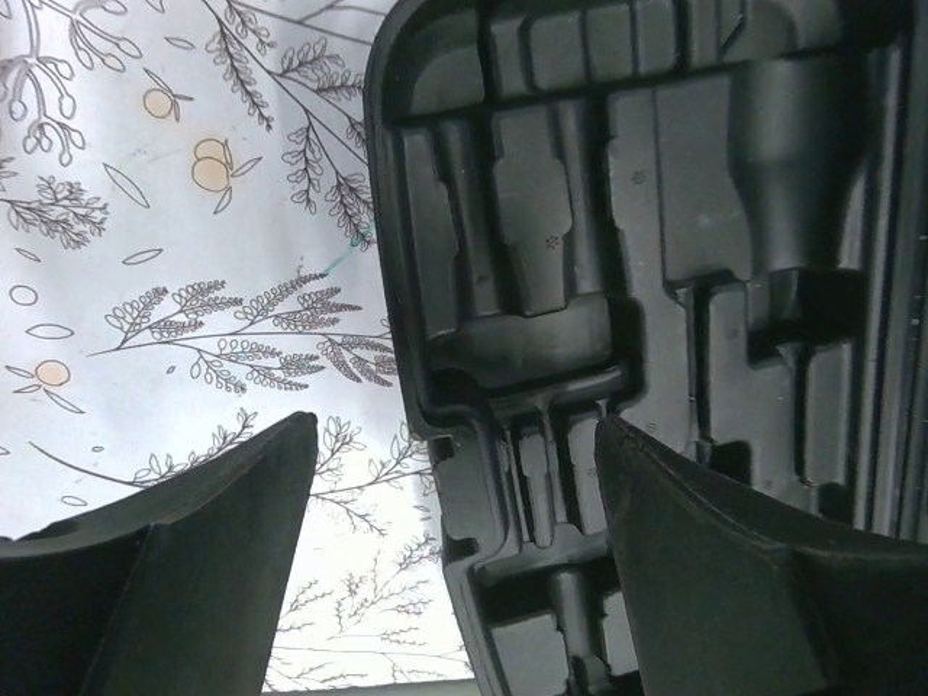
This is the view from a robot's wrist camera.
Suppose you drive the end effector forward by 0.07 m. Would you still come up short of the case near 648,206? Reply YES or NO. NO
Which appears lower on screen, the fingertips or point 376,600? In the shot, point 376,600 appears lower than the fingertips.
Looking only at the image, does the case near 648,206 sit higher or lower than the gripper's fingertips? The case near 648,206 is higher in the image.
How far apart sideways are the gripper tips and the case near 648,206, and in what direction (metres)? Looks like 0.052 m to the right.
